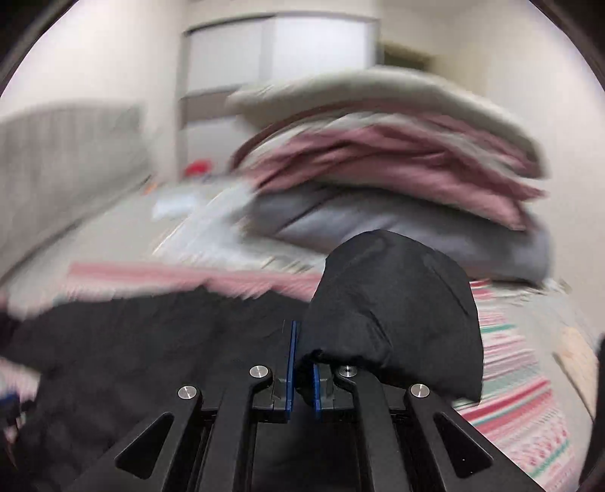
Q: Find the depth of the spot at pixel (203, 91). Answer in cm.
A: 148.5cm.
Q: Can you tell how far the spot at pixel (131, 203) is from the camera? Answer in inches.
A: 37.7in.
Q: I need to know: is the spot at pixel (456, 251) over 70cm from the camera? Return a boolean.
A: False
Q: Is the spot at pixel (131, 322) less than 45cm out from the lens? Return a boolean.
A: True
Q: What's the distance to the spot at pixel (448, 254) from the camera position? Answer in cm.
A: 45.9cm.
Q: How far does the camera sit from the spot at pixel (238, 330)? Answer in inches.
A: 13.5in.
